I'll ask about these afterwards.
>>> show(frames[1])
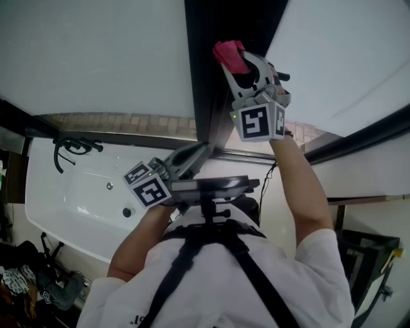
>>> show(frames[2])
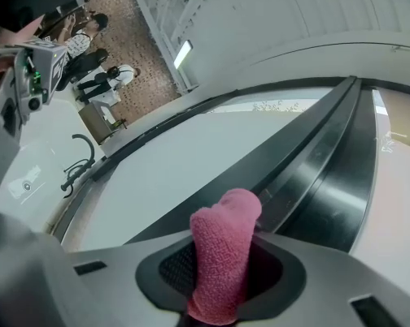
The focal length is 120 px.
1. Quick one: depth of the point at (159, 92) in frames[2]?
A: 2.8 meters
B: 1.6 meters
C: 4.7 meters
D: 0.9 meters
A: 2.8 meters
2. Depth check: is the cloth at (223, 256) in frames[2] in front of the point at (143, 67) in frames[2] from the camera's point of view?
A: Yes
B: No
A: Yes
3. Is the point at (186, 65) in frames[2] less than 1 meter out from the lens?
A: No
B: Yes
A: No
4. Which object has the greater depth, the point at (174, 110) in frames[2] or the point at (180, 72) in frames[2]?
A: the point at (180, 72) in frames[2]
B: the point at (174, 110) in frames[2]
A: the point at (180, 72) in frames[2]
